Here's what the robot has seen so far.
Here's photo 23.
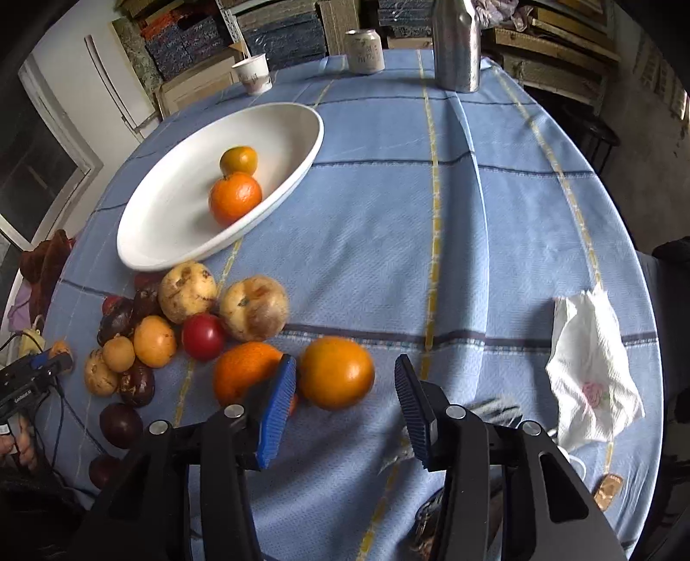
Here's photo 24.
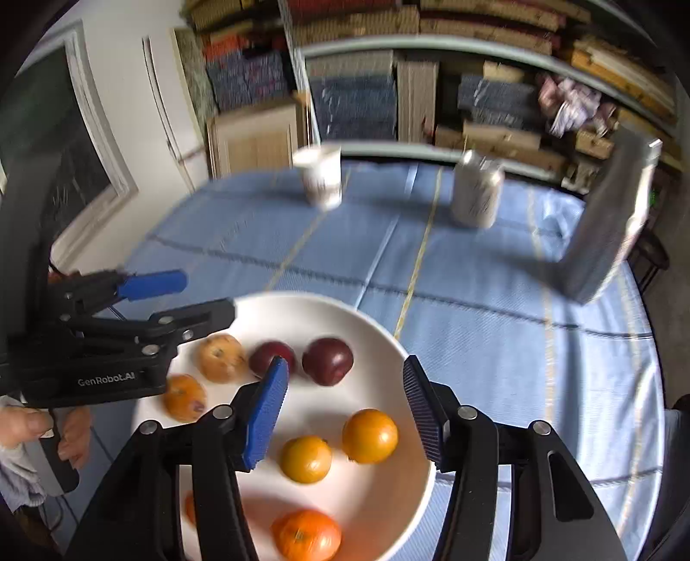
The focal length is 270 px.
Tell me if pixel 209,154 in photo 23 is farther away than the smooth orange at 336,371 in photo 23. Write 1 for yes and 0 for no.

1

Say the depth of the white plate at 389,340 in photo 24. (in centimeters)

19.7 centimetres.

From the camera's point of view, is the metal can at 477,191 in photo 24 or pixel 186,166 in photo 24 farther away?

Pixel 186,166 in photo 24.

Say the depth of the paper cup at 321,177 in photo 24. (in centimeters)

35.4 centimetres.

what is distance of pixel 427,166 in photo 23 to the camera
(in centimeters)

20.9 centimetres.

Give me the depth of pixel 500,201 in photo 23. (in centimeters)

18.0 centimetres.

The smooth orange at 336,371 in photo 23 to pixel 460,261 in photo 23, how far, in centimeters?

10.4 centimetres.

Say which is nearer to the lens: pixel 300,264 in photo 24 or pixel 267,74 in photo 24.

Pixel 300,264 in photo 24.

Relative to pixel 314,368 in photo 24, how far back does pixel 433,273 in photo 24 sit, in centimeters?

9.1 centimetres.

